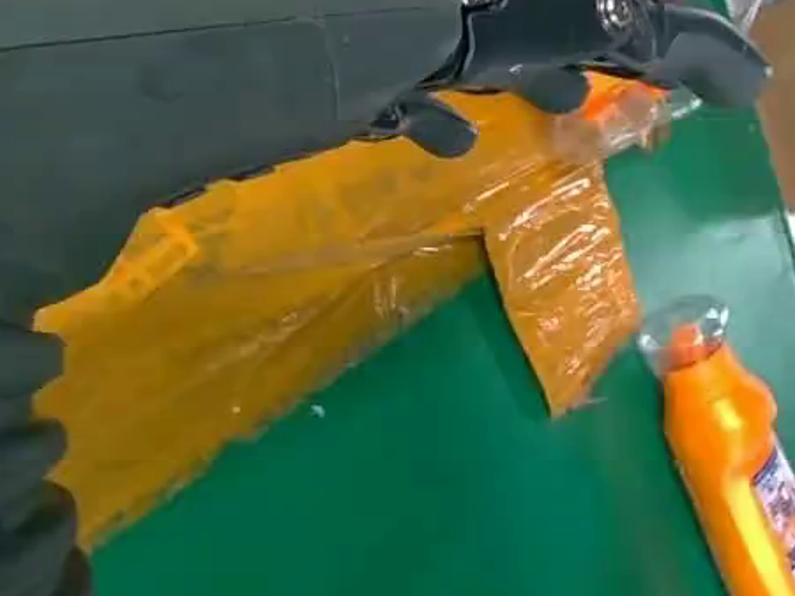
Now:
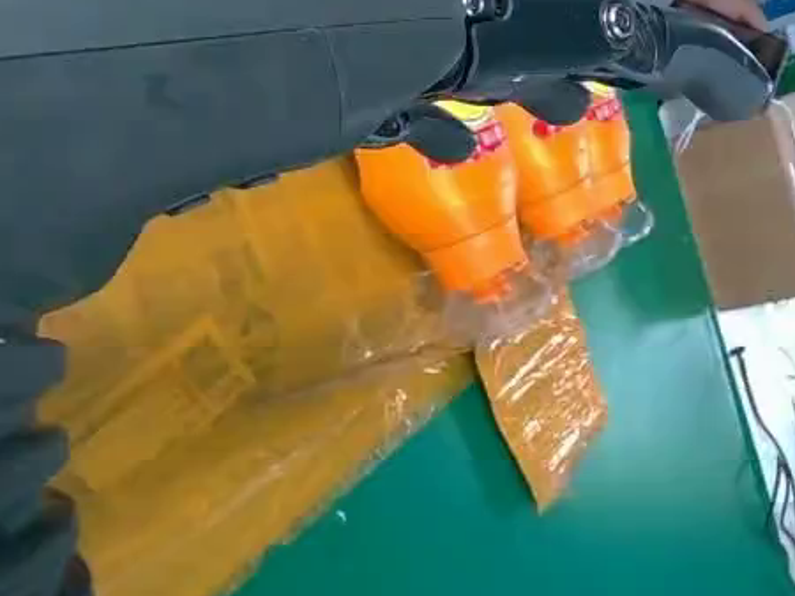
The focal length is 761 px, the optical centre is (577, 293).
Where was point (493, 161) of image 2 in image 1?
out of view
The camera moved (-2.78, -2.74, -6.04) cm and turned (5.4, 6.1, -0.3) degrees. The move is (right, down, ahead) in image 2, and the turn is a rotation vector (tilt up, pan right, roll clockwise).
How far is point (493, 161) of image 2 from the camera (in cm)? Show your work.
Match in image 1: out of view, so can't triangulate
Depth by eye: about 37.5 cm
